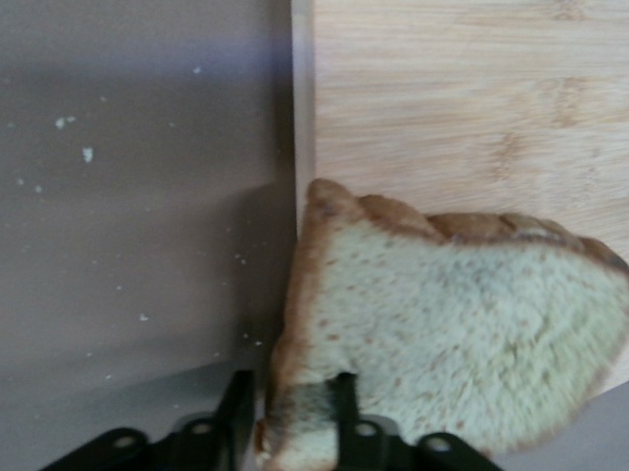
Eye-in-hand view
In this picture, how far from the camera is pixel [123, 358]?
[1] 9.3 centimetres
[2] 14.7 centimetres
2
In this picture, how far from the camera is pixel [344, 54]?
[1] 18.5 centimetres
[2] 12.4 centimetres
2
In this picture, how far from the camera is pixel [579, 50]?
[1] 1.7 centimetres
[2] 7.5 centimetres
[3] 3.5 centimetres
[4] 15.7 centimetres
4
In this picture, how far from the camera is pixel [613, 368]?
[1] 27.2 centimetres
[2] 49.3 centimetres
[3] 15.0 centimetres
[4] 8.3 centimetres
1
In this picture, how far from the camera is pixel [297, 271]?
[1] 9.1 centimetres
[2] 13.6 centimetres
2
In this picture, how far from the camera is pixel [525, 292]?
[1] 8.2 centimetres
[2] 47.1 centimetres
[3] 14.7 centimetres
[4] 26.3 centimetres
3
